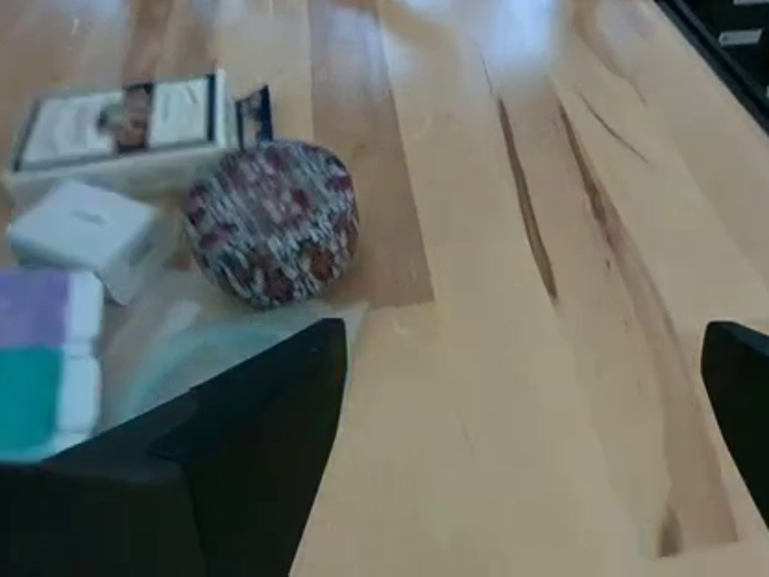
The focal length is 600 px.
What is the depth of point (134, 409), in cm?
20.1
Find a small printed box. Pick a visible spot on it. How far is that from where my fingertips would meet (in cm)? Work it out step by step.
Where the fingertips would meet: pixel (516, 354), depth ≈ 11.0 cm
Small printed box: pixel (95, 232), depth ≈ 22.6 cm
Forward = object depth - fingertip depth = 22.6 - 11.0 = 11.6 cm
Right of the fingertips ≈ -14.9 cm
Down from the fingertips ≈ -2.6 cm
Distance = √(forward² + right² + down²) = √(11.6² + (-14.9)² + (-2.6)²) = 19.1 cm
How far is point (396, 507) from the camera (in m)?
0.186
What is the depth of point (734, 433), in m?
0.089
